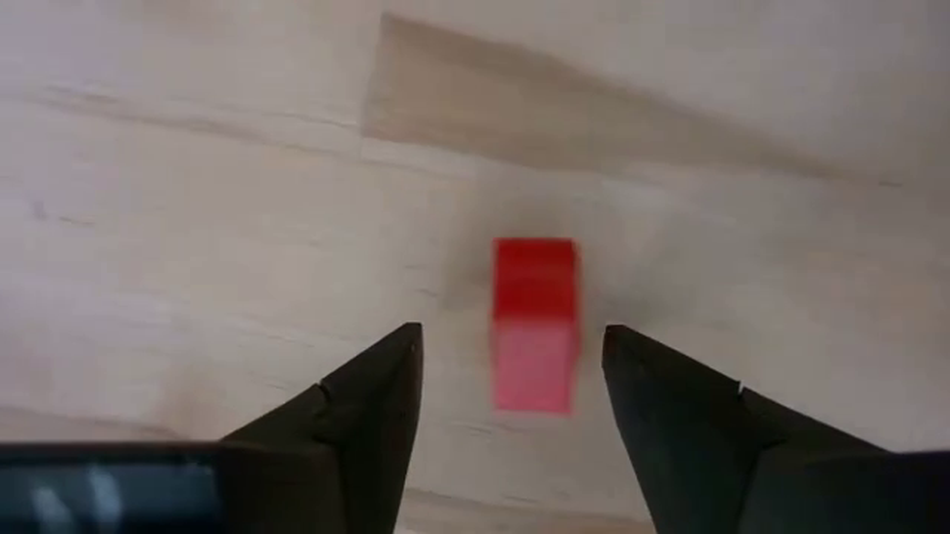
fingertips → the small red rounded block	2.2 centimetres
